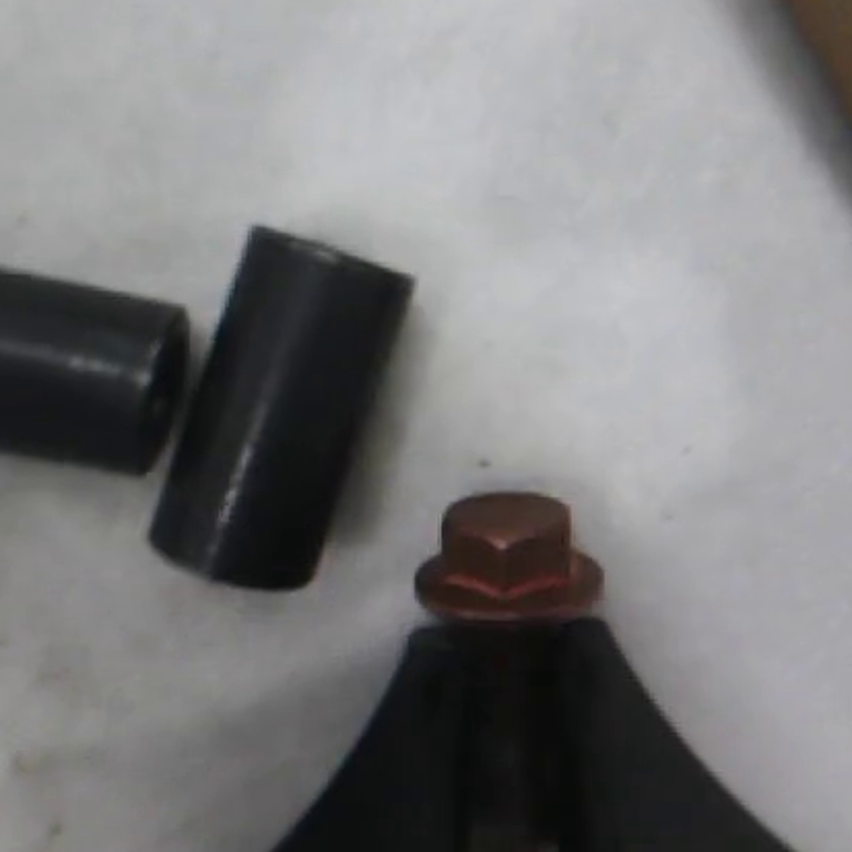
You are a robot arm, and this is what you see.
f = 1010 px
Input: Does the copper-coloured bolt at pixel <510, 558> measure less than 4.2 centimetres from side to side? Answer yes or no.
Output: yes
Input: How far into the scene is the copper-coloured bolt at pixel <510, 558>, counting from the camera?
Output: 10.0 centimetres
